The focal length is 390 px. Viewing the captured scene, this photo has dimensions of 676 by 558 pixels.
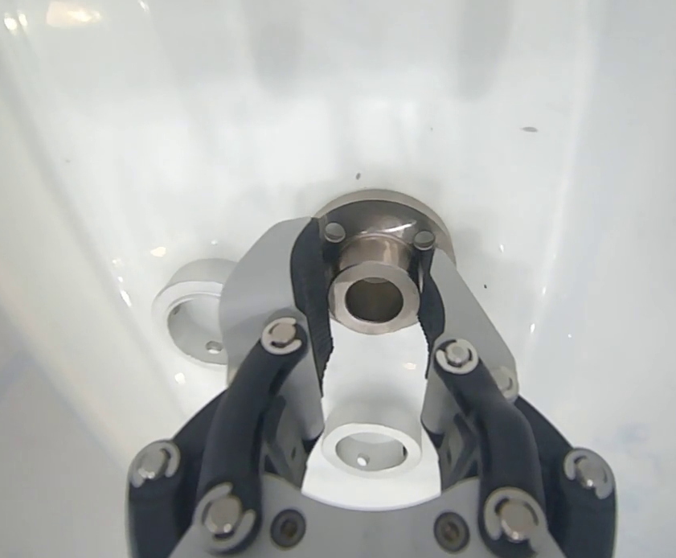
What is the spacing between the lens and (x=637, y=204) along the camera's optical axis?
112 millimetres

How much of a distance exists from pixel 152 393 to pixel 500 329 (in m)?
0.176

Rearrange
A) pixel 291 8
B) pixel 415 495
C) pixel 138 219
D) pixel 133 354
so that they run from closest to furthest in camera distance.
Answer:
1. pixel 291 8
2. pixel 138 219
3. pixel 133 354
4. pixel 415 495

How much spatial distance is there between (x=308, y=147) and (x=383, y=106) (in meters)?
0.026

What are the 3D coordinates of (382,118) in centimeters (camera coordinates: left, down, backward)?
(-1.3, -4.7, -10.9)

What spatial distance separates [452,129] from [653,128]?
2.28 inches

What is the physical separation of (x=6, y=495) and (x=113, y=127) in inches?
6.97

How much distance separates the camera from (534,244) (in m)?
0.126

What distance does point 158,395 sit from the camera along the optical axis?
0.685 ft

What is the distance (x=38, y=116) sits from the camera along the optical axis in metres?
0.125

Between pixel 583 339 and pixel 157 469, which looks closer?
pixel 157 469

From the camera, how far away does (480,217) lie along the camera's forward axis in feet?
0.404

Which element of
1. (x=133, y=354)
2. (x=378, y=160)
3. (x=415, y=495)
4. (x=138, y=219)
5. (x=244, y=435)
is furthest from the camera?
(x=415, y=495)

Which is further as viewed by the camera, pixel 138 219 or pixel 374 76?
pixel 138 219

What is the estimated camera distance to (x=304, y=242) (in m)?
0.117

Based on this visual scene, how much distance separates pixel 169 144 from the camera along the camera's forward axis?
0.124 meters

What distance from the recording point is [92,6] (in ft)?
0.339

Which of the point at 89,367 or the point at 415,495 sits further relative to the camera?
the point at 415,495

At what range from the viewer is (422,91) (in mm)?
103

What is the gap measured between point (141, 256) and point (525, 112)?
14.4 centimetres

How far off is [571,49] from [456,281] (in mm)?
69

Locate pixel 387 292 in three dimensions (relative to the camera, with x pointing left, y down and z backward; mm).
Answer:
(-17, 4, -131)

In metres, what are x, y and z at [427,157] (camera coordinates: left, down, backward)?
(-0.027, -0.037, -0.114)
